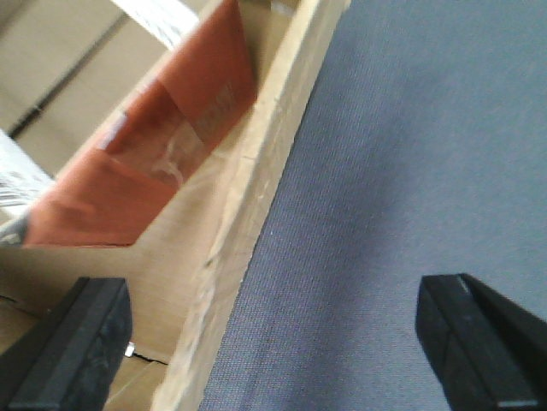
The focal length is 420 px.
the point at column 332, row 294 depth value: 31.9 centimeters.
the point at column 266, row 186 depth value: 21.3 centimeters.
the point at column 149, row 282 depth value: 31.4 centimeters.
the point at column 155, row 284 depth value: 31.3 centimeters.
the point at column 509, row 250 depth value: 31.7 centimeters.
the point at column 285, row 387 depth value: 30.8 centimeters.
